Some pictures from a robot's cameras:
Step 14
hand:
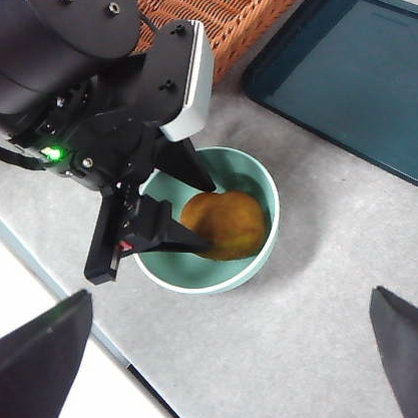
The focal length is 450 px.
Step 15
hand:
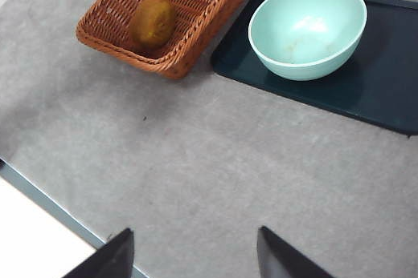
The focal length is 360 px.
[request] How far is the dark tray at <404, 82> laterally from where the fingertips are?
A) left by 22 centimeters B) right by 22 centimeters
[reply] B
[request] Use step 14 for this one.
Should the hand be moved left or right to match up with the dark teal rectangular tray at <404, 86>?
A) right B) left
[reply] A
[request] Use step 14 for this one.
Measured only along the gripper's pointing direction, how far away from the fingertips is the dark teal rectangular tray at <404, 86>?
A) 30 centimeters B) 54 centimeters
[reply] A
